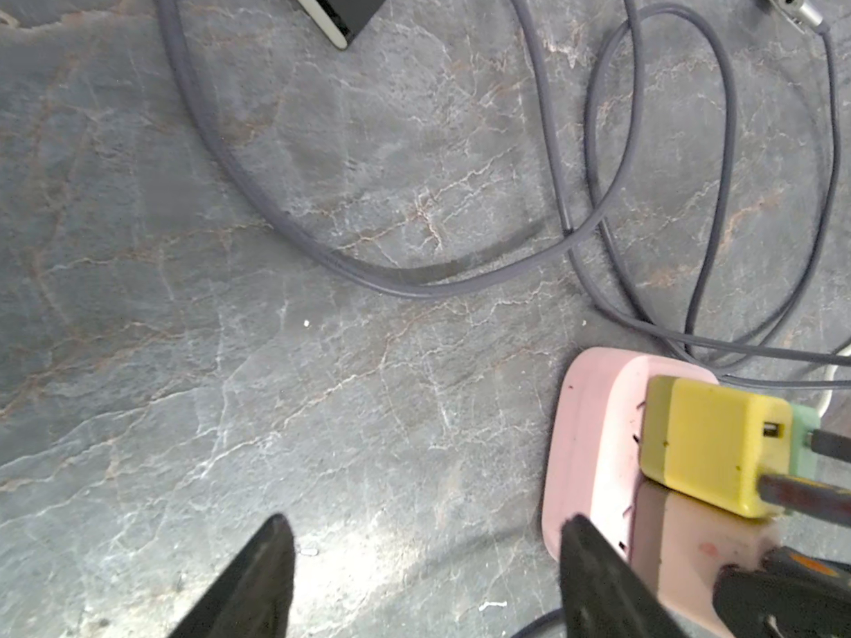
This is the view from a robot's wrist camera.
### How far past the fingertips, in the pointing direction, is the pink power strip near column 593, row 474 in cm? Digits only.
8

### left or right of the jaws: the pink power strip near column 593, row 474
right

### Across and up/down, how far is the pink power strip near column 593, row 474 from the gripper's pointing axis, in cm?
7 right, then 7 down

